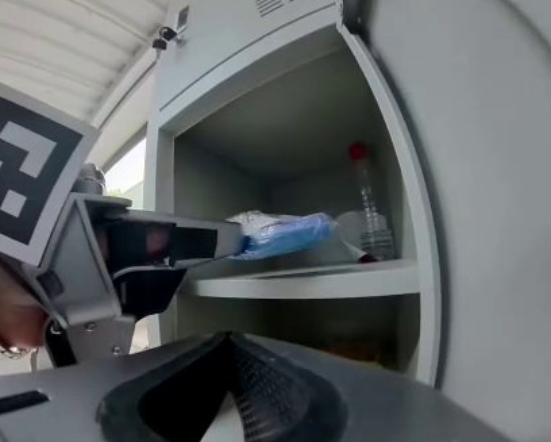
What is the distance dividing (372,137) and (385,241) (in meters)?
0.20

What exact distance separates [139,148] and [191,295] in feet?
6.75

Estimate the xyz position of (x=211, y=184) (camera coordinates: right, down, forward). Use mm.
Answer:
(-112, -66, 347)

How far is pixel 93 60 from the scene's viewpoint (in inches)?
40.86

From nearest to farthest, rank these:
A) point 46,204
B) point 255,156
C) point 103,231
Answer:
point 46,204 < point 103,231 < point 255,156

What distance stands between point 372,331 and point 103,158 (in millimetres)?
2958

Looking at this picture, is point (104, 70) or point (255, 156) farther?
point (104, 70)

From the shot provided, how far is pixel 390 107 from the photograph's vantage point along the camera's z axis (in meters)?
0.12

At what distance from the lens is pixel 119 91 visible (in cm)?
127.2

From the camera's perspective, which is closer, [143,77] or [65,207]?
[65,207]

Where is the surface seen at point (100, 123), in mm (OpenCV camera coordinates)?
(-1724, -1044, 1503)

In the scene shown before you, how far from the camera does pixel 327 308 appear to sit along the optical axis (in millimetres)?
495

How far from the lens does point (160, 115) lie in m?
0.24

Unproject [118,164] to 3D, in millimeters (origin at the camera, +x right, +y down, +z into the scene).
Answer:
(-1783, -694, 1883)

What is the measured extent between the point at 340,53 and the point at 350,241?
0.30 metres

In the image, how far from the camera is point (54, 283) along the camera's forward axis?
4.8 cm

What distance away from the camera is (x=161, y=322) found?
0.19 metres

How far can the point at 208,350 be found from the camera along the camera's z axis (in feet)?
0.26

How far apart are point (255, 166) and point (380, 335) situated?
0.49 metres

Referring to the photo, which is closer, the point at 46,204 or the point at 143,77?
the point at 46,204

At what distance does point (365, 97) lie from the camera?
0.28m

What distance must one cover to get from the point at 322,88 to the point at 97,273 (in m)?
0.30

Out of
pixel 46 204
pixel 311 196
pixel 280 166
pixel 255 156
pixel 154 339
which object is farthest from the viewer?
pixel 311 196
